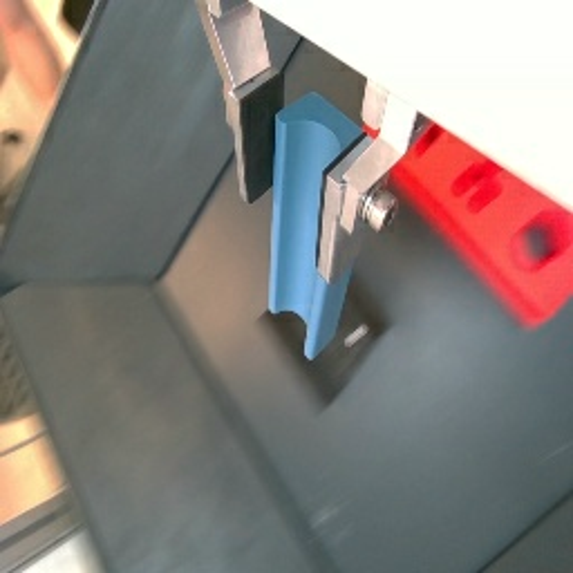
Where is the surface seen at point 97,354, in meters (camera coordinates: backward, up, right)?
(-0.505, -0.075, -0.266)

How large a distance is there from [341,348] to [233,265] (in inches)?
7.14

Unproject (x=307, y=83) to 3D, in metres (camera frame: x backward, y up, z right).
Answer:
(-0.467, 0.204, 0.037)

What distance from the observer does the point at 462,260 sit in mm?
390

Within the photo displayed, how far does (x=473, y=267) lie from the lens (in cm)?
38.5

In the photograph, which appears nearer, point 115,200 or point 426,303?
point 426,303

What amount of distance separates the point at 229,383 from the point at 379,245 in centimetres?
25.9

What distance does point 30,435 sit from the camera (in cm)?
107.8

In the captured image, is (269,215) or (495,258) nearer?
(495,258)

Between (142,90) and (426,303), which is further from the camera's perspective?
(142,90)

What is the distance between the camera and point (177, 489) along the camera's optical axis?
45.2 cm

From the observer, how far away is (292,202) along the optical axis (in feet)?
0.513

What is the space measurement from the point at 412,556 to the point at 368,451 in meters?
0.101

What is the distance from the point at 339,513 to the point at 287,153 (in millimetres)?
404

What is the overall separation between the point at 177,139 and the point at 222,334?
0.219m

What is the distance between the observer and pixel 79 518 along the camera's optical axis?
0.425 metres

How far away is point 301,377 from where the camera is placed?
42.9cm

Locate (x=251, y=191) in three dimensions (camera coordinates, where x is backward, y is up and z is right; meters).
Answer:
(-0.152, 0.031, -0.012)

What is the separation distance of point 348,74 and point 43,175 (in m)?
0.428

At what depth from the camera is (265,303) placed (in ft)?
1.611

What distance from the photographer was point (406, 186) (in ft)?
1.275

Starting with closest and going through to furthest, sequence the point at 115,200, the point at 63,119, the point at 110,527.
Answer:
the point at 110,527
the point at 63,119
the point at 115,200

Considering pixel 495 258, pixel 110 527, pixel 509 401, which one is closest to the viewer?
pixel 495 258
